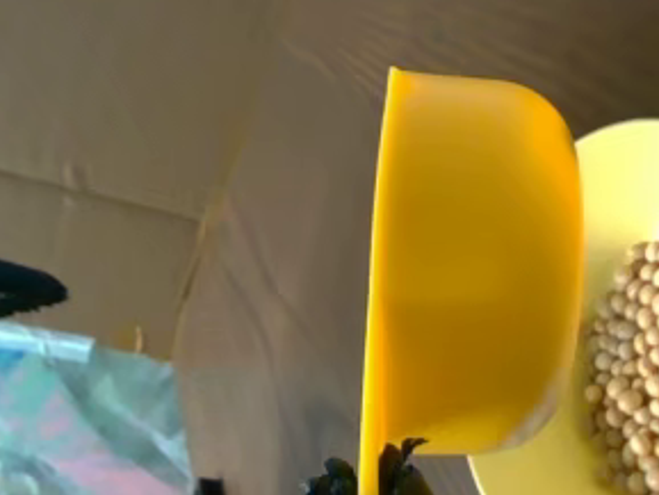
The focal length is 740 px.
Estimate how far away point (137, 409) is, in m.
1.078
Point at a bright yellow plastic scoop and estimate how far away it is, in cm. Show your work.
Pixel: (475, 217)
Endpoints: (369, 322), (576, 334)
Size in the image = sqrt((576 - 369)^2 + (334 - 322)^2) = 207 px
Physical size ≈ 3.1 cm
Depth = focal length * physical size / size in the image = 740 * 3.1 / 207 = 11.1 cm
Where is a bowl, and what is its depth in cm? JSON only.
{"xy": [657, 167], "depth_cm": 20.5}
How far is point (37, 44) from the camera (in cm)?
84.3
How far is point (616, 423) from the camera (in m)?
0.225
